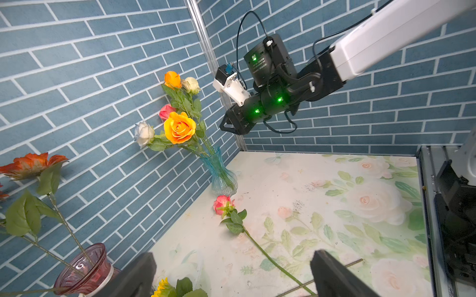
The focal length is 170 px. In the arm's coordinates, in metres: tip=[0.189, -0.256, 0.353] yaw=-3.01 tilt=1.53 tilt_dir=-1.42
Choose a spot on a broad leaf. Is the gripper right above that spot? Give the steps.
Broad leaf: pixel (184, 288)
Where the gripper would land: below the picture
Error right in the picture ≈ -0.244 m
Error up in the picture ≈ 0.159 m
Picture right, in the arm's axes = (cos(yaw), sin(yaw)) = (cos(-3.01), sin(-3.01)) = (-0.991, -0.131)
Picture up, in the arm's axes = (-sin(yaw), cos(yaw)) = (0.131, -0.991)
Move = error right × picture right + error up × picture up = -0.244 × (-0.991, -0.131) + 0.159 × (0.131, -0.991) = (0.263, -0.126) m
New position = tip + move = (0.189, -0.256) + (0.263, -0.126) = (0.452, -0.382) m
Distance to move = √(0.263² + (-0.126)²) = 0.292 m
Lined up (within 0.02 m)? 0.292 ≥ 0.02, so no
